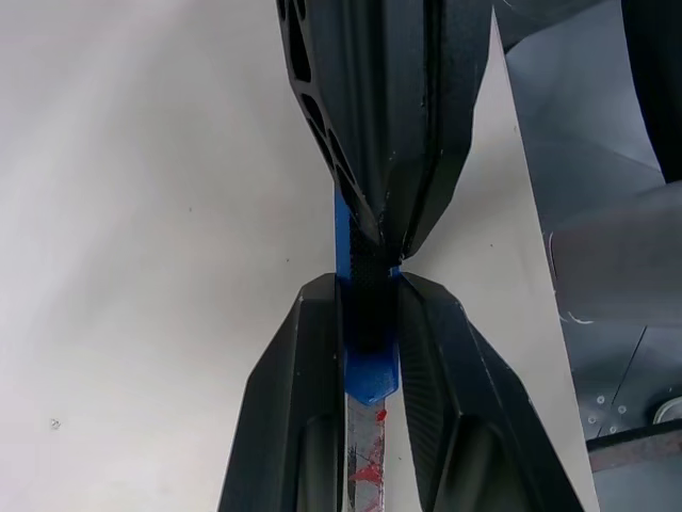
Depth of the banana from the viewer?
I don't see the banana anywhere in the frame.

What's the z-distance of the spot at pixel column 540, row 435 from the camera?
The camera is 2.4 inches from the spot at pixel column 540, row 435.

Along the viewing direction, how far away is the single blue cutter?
The depth is 3.8 inches.

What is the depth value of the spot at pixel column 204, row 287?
It's about 4.5 inches away.

